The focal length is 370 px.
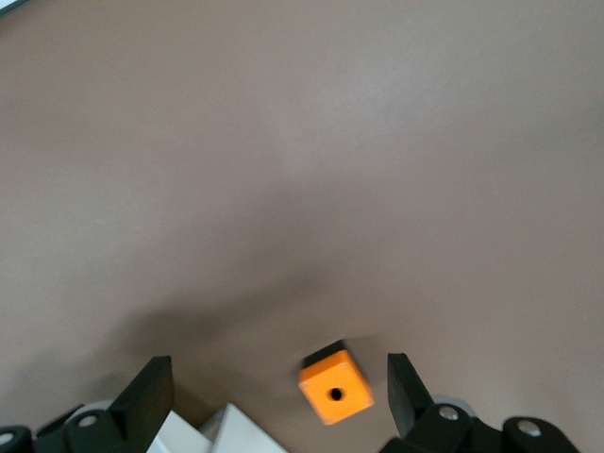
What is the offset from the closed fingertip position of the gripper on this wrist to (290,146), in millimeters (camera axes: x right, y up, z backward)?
(-8, 170, -330)

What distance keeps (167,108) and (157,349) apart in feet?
1.194

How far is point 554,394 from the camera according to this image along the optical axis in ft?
1.817

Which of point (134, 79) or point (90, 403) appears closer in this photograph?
point (134, 79)

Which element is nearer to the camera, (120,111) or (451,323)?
(120,111)

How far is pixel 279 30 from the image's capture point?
46.3cm

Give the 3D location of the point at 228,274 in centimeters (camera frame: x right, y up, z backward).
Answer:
(-11.1, -6.8, -53.8)

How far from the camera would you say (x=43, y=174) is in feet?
1.700

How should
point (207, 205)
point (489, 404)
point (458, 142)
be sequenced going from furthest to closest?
point (489, 404) > point (207, 205) > point (458, 142)

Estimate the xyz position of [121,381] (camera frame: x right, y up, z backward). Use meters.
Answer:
(-0.295, -0.248, -0.583)

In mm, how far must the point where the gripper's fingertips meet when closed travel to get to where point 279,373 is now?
437

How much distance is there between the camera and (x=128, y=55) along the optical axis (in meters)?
0.477

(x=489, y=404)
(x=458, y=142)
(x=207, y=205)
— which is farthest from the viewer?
(x=489, y=404)

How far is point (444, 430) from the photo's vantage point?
10.0 centimetres

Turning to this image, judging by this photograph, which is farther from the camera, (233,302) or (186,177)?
(233,302)

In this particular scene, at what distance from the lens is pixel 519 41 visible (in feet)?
1.483

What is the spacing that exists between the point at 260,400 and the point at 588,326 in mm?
505

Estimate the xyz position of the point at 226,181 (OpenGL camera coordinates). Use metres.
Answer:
(-0.107, 0.064, -0.509)

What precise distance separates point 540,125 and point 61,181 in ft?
2.169

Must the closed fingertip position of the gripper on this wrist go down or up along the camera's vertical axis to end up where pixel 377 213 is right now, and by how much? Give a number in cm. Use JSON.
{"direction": "up", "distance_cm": 8.0}

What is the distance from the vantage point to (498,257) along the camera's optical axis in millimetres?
512

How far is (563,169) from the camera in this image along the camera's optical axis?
48.2cm

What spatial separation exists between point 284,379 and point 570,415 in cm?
44.6

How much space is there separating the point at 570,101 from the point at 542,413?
0.463 meters

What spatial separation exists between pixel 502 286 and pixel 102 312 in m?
0.600

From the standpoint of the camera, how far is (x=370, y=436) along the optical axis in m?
0.585

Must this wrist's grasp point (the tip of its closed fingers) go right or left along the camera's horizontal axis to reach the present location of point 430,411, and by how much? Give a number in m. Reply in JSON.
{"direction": "right", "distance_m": 0.051}
